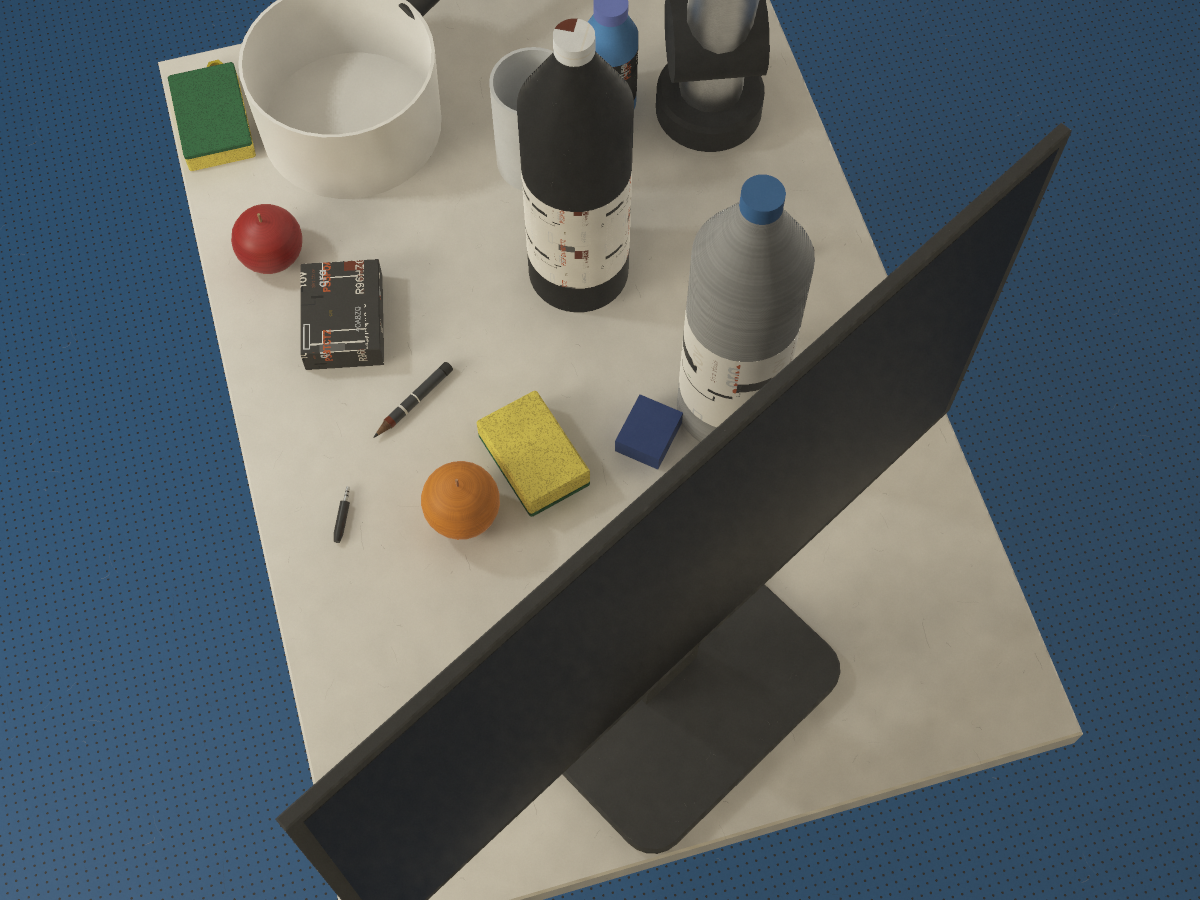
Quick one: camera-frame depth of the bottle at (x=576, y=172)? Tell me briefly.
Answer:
The bottle at (x=576, y=172) sits about 4.0 ft away.
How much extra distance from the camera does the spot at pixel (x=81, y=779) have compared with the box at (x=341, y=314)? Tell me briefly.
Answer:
Looks like 1.9 ft.
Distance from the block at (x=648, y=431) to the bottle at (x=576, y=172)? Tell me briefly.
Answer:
0.8 ft
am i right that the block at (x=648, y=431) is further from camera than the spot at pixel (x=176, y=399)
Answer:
no
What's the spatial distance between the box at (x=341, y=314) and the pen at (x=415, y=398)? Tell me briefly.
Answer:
Close to 0.3 ft.
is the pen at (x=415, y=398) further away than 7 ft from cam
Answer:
no
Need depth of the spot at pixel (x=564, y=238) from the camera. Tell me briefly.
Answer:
Maybe 4.2 ft.
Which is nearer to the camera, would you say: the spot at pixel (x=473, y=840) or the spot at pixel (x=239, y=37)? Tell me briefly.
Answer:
The spot at pixel (x=473, y=840) sits closer.
